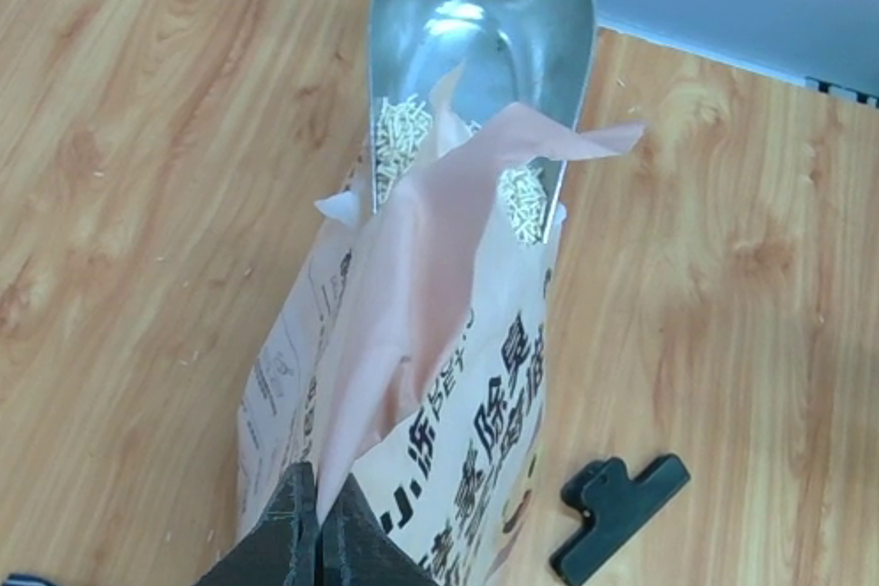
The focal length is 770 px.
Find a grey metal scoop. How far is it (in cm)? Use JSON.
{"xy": [496, 16], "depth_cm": 27.7}
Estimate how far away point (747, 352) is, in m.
0.479
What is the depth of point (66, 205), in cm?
48.8
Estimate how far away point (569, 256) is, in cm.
49.6
